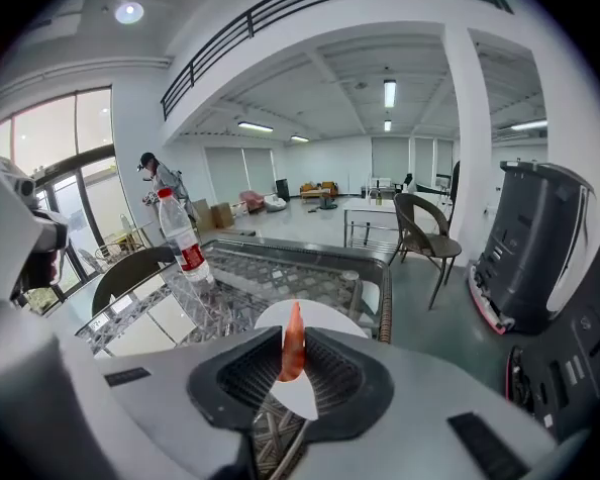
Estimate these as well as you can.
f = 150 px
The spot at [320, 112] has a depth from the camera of 125.5 inches.
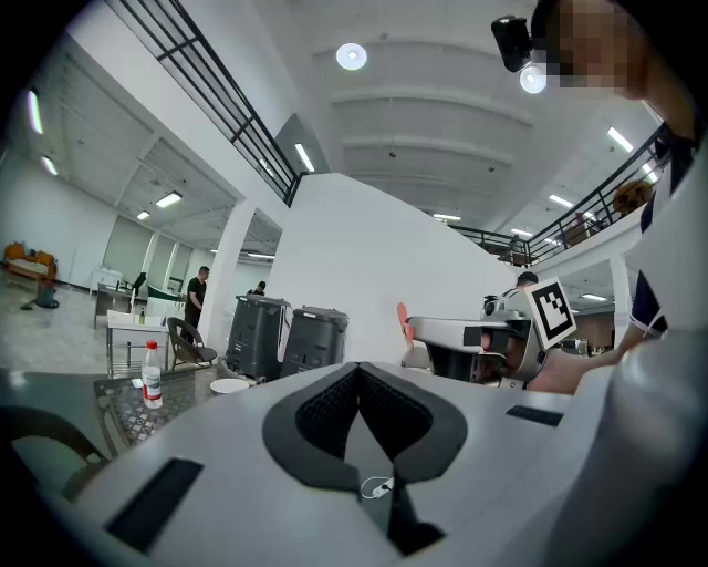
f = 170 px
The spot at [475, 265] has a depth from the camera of 84.0 inches.
